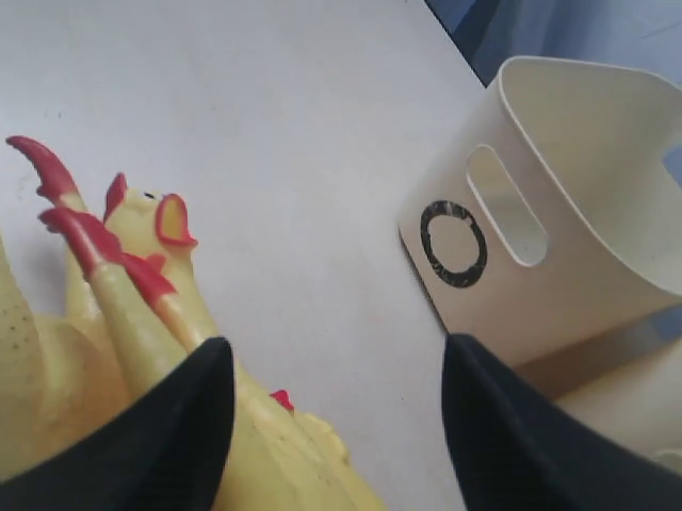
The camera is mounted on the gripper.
The z-distance from the camera to the yellow rubber chicken seen at column 288, row 462 is seventeen centimetres.
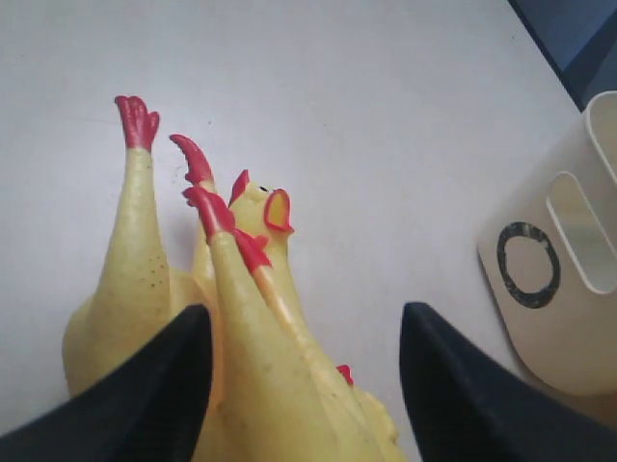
The z-distance from the camera to the yellow rubber chicken seen at column 283, row 404 is sixteen centimetres.
